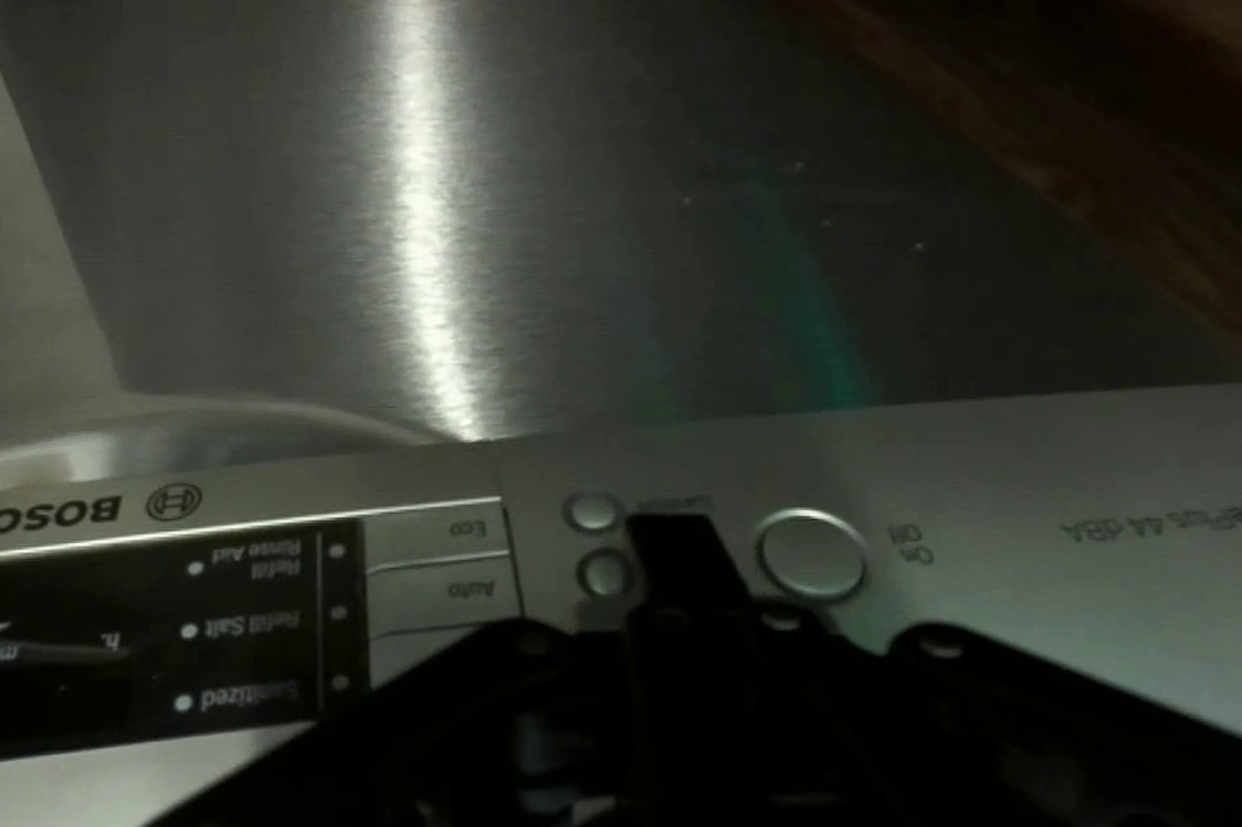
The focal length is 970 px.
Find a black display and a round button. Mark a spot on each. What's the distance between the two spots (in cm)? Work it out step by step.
Black display: pixel (27, 655), depth ≈ 18.3 cm
Round button: pixel (807, 546), depth ≈ 19.5 cm
Difference across the image ≈ 15.3 cm
Depth difference = 19.5 − 18.3 = 1.2 cm
Straight-line distance = √(difference across the image² + depth difference²) = √(15.3² + 1.2²) = 15.3 cm
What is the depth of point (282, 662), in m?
0.180
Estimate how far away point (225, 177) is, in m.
0.375
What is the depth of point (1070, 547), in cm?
19.6
